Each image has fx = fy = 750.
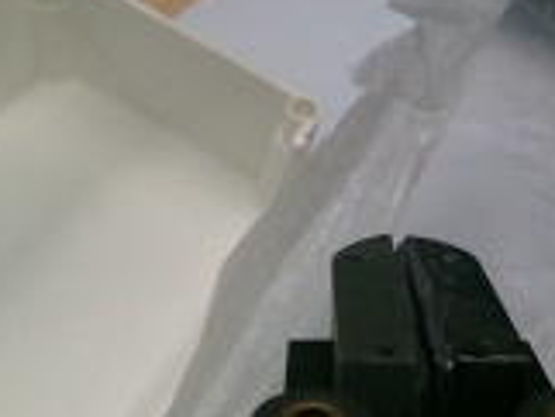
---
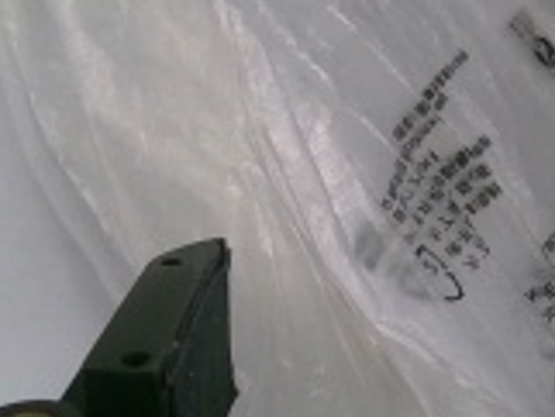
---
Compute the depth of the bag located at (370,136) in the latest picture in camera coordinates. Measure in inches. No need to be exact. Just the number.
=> 7
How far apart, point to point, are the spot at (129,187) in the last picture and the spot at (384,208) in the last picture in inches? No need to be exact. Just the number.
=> 2
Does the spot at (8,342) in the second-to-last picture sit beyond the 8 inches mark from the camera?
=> yes
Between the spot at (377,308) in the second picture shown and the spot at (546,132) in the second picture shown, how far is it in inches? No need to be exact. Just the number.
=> 3
